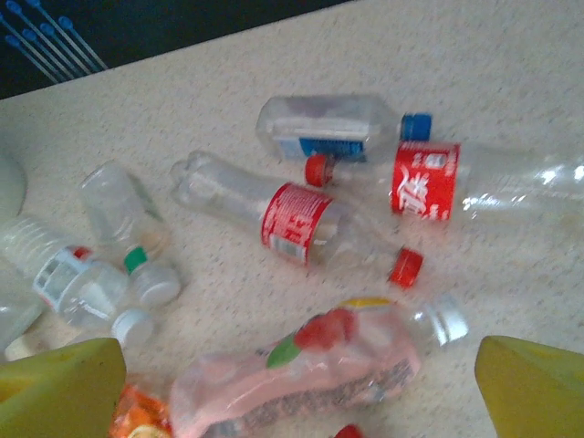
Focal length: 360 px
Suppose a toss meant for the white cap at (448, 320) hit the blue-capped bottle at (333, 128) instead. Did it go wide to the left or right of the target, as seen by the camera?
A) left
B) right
A
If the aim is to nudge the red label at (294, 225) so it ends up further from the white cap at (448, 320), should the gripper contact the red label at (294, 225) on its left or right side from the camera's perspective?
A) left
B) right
B
